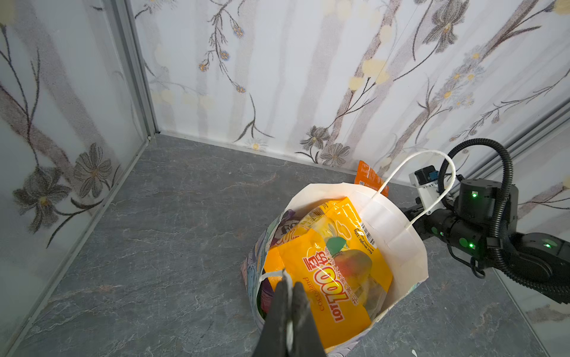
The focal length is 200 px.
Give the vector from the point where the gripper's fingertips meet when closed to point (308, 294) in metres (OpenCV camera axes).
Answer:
(0.021, 0.073, 0.128)

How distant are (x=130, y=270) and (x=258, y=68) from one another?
0.488 metres

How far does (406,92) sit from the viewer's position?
0.568 metres

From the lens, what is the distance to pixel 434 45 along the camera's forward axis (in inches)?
18.85

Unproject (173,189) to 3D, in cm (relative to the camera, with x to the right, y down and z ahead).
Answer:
(-28.0, 2.9, 48.1)

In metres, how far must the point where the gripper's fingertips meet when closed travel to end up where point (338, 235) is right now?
0.188

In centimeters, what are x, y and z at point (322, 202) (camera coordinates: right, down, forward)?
(5.0, 3.5, 29.8)

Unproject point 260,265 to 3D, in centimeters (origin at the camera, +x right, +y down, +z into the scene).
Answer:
(-2.8, 8.0, 19.2)

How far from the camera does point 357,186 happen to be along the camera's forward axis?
0.958 ft

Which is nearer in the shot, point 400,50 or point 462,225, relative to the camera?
point 462,225

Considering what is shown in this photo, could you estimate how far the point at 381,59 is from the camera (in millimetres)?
507

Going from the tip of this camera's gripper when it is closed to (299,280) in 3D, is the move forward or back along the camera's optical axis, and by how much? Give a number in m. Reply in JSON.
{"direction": "forward", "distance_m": 0.127}

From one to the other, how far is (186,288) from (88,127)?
364mm

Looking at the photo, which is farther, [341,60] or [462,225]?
[341,60]

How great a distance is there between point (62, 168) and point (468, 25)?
2.887ft

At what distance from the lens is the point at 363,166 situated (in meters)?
0.699

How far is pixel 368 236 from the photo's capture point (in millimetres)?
284

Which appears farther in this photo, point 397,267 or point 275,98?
point 275,98

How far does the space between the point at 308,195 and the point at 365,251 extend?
0.107 m

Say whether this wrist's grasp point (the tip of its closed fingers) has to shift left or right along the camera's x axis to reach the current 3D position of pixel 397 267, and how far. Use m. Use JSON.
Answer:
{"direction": "right", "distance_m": 0.143}

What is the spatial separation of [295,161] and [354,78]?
0.961ft

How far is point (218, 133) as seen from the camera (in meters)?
0.635

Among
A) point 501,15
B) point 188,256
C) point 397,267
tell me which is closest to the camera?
point 397,267

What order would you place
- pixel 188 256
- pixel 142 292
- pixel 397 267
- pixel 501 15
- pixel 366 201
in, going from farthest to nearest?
1. pixel 501 15
2. pixel 188 256
3. pixel 142 292
4. pixel 366 201
5. pixel 397 267

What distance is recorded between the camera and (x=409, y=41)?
474 millimetres

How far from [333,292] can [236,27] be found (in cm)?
50.8

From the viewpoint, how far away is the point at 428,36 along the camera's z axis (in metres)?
0.465
